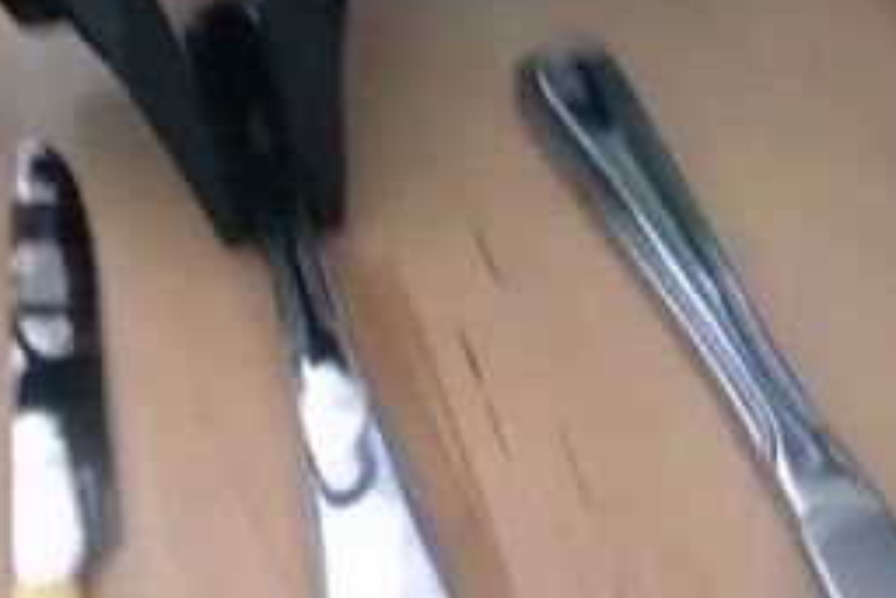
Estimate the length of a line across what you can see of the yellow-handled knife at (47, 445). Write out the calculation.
Physical span ≈ 1.7 cm
Endpoints: (13, 445), (108, 447)
Span in the image = sqrt((108 - 13)^2 + (447 - 445)^2) = 95 px
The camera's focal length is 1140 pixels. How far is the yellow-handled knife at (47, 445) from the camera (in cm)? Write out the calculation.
Distance from the camera = focal length * physical span / span in the image = 1140 * 1.7 / 95 = 20.4 cm
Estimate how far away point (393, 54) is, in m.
0.234
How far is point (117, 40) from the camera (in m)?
0.203
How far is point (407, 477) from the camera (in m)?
0.181
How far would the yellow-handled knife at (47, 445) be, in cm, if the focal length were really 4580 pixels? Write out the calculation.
Distance from the camera = focal length * physical span / span in the image = 4580 * 1.7 / 95 = 82.0 cm
